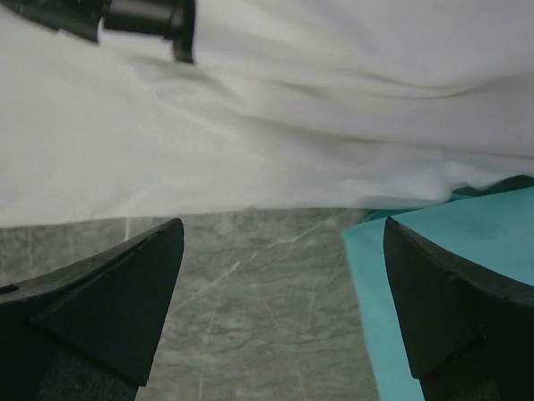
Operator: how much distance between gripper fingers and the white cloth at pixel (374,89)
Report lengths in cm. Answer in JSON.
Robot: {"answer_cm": 9.9}
